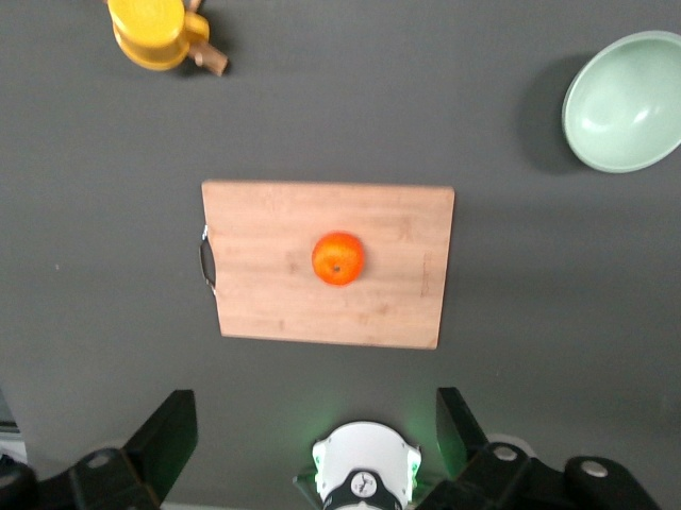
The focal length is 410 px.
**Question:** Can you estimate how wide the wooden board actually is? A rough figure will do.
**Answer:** roughly 323 mm

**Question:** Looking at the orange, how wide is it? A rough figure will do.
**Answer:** roughly 66 mm

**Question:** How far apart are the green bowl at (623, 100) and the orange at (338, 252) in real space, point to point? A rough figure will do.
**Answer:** roughly 368 mm

